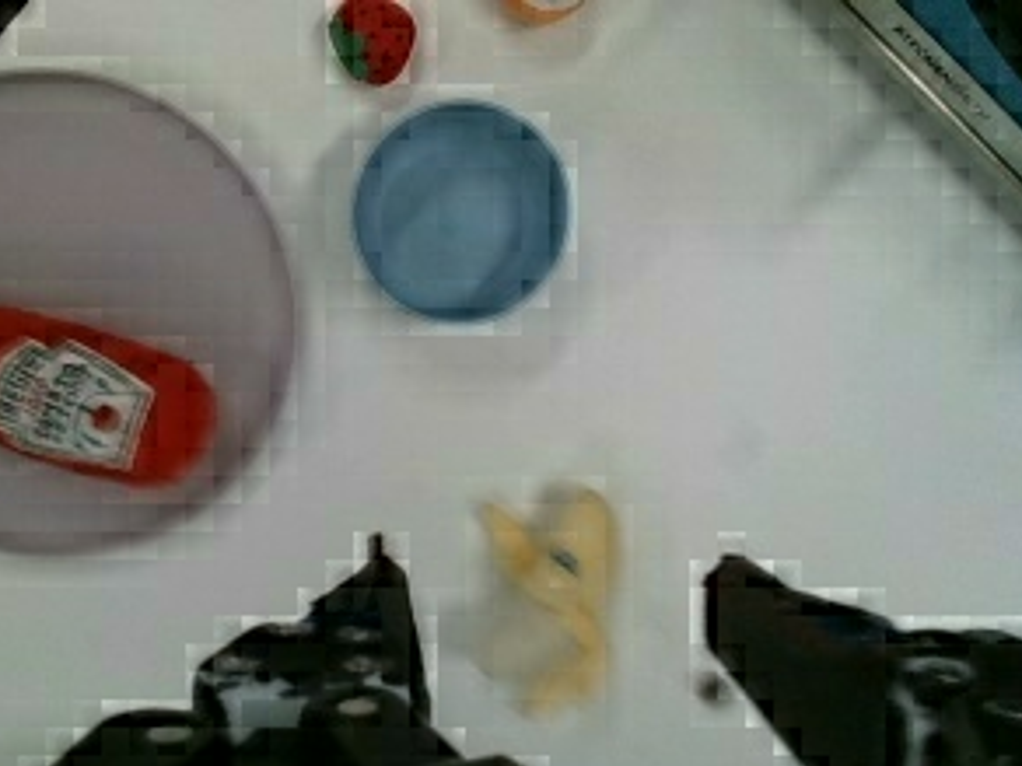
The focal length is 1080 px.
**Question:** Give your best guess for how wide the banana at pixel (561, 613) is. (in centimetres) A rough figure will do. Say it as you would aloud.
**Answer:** Seven centimetres

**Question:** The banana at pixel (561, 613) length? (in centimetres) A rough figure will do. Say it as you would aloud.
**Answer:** Twelve centimetres

